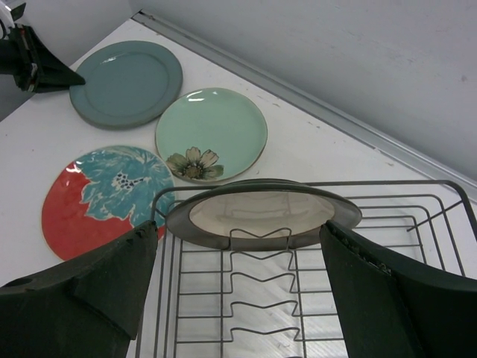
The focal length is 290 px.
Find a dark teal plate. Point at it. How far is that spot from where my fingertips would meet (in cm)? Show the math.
Where the fingertips would meet: pixel (238, 227), depth: about 14.9 cm
Dark teal plate: pixel (133, 77), depth: about 59.1 cm
Forward = object depth - fingertip depth = 59.1 - 14.9 = 44.2 cm
Right of the fingertips: about -22.0 cm
Down from the fingertips: about -23.3 cm
Straight-line distance = sqrt(forward^2 + right^2 + down^2) = sqrt(44.2^2 + (-22.0)^2 + (-23.3)^2) = 54.6 cm
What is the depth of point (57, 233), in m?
0.445
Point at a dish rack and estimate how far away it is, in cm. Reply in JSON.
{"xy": [218, 303], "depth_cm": 41.3}
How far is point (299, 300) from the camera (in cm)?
41.3
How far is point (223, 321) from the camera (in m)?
0.404
